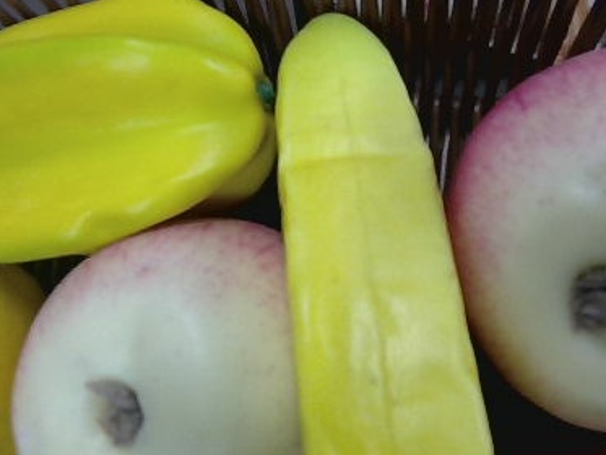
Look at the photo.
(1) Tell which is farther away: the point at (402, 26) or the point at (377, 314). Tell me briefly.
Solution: The point at (402, 26) is further.
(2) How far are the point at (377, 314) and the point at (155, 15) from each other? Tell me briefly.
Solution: It's about 0.099 m.
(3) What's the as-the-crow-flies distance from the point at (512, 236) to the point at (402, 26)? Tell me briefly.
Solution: Best guess: 0.080 m.
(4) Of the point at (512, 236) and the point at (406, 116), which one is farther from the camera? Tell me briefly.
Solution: The point at (406, 116) sits farther back.
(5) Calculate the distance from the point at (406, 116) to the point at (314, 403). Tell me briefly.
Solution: It's about 0.066 m.
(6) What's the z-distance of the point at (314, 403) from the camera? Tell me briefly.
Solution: Estimated at 0.132 m.
